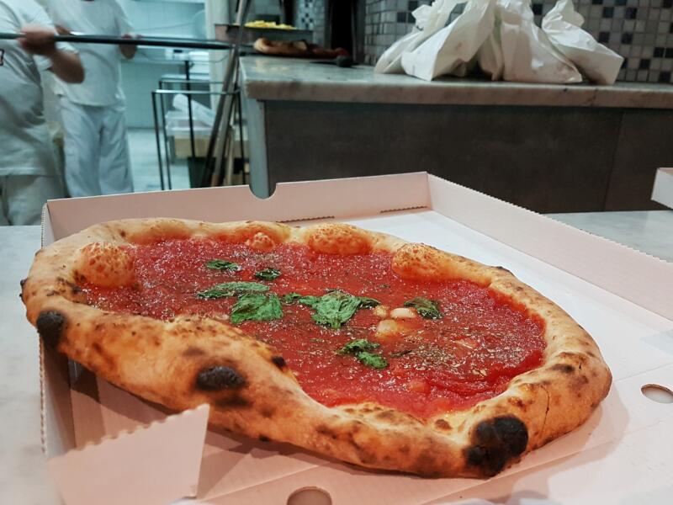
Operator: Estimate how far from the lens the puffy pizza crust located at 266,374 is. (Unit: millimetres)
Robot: Roughly 396 mm.
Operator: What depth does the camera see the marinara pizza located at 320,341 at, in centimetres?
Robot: Roughly 44.7 cm.
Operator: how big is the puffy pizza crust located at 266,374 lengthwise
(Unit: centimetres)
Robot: Roughly 28.0 cm.
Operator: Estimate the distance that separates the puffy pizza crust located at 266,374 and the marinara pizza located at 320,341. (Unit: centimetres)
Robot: Roughly 5.8 cm.
